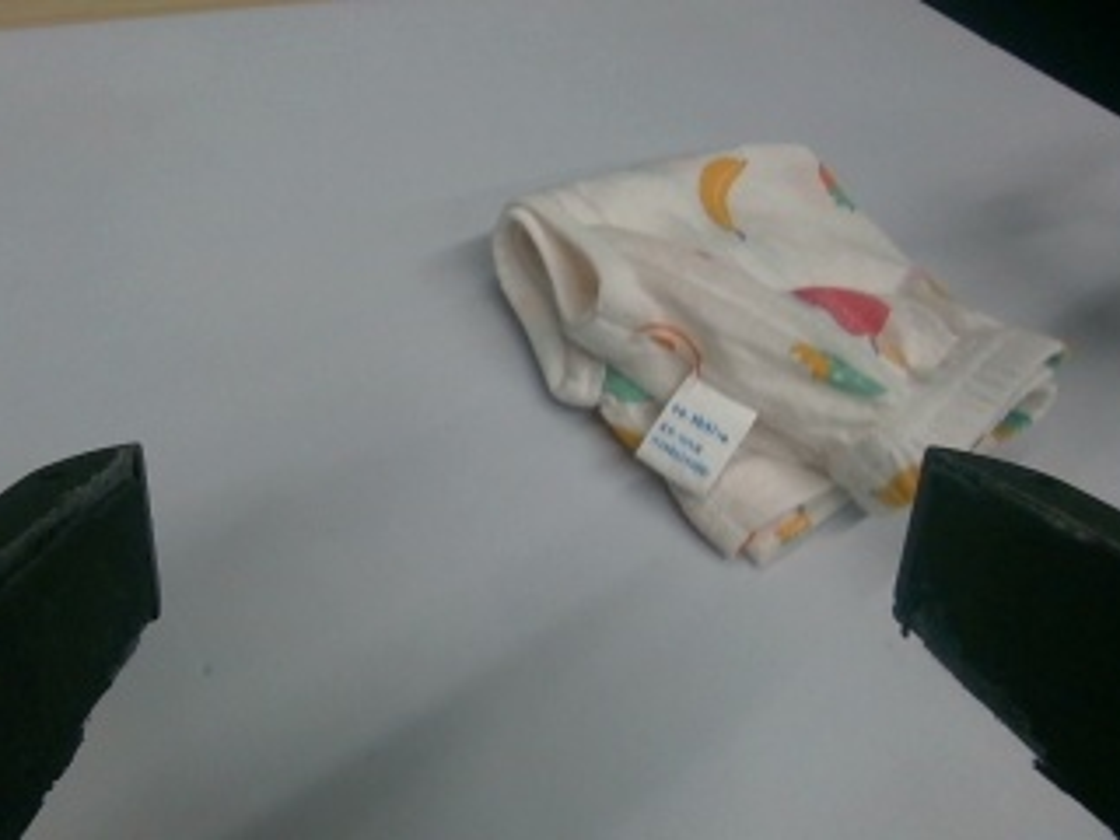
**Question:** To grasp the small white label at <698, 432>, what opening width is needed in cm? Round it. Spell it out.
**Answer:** Two centimetres

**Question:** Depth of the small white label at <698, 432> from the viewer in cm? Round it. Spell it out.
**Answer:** Twenty centimetres

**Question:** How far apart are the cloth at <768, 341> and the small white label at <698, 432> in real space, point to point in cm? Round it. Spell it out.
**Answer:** Three centimetres

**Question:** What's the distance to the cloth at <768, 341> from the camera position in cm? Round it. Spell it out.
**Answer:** Twenty centimetres

